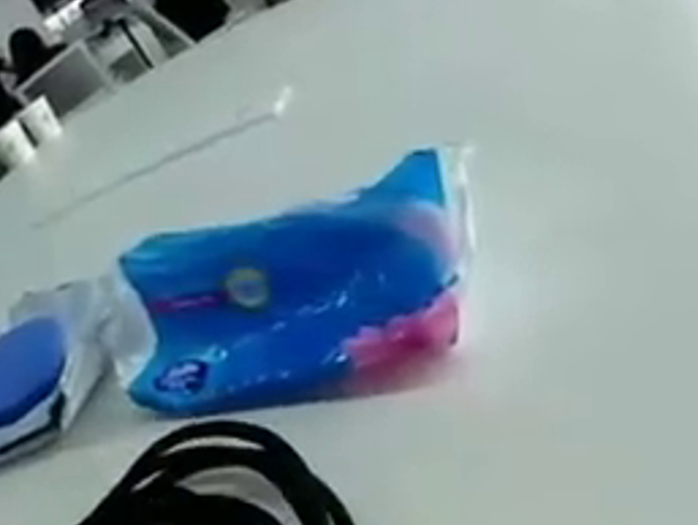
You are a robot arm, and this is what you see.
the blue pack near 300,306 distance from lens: 20.5 centimetres.
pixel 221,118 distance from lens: 48.2 centimetres.
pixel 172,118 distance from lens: 57.9 centimetres.
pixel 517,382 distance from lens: 14.9 centimetres.
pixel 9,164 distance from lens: 96.0 centimetres.
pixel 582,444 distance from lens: 12.6 centimetres.
